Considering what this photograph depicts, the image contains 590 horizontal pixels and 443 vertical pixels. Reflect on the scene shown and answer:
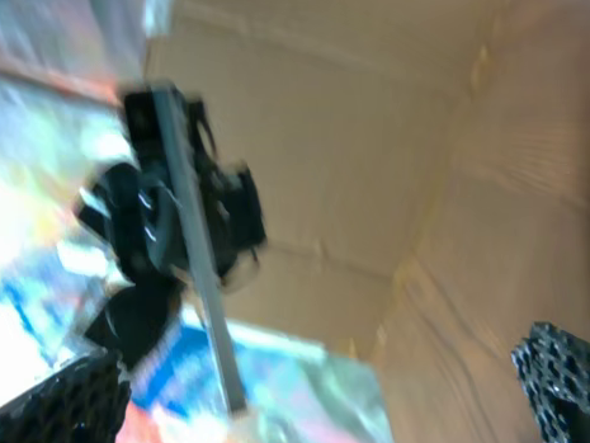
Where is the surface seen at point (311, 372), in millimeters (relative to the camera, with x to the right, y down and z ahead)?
(38, 343, 935)

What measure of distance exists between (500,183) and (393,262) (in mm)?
327

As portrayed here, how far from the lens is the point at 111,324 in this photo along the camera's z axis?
0.315 meters

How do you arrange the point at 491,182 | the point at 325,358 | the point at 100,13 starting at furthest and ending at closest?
the point at 325,358 > the point at 100,13 > the point at 491,182

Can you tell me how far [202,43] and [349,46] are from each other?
0.269 meters

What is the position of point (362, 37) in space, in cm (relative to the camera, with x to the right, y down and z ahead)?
(12.1, -33.0, 73.2)

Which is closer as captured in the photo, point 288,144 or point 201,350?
point 288,144

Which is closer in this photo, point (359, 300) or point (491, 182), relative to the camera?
point (491, 182)

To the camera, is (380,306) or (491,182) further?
(380,306)

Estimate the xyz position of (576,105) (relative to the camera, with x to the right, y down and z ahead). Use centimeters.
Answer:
(30.4, -12.5, 43.3)

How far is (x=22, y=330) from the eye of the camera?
95.0 centimetres

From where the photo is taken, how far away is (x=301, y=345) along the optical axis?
0.922m

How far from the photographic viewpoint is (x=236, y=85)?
0.771 m

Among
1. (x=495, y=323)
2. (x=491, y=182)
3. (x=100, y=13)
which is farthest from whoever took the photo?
(x=100, y=13)

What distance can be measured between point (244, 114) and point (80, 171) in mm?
358

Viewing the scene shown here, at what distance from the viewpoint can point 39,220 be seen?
87.5 centimetres

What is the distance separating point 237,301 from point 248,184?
24.94 inches

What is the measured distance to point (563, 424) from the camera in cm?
6.9

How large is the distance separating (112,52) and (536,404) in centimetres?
86.8

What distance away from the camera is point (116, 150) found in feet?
2.698

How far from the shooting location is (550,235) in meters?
0.420

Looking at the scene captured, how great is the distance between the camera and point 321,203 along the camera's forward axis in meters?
0.818

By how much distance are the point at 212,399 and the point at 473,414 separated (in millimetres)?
672
